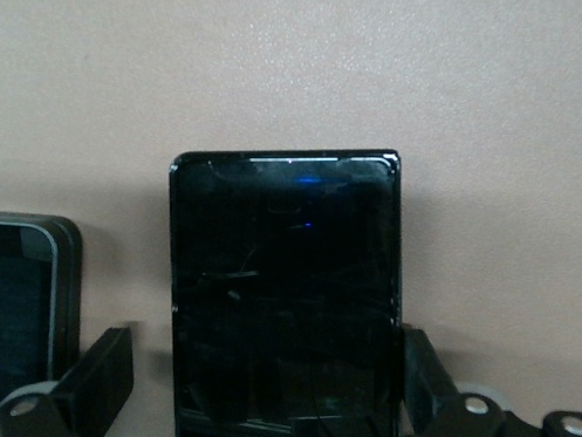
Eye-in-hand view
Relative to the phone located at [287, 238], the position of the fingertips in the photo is lower.
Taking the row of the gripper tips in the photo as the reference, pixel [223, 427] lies below it.
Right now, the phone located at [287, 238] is 54 millimeters from the gripper tips.
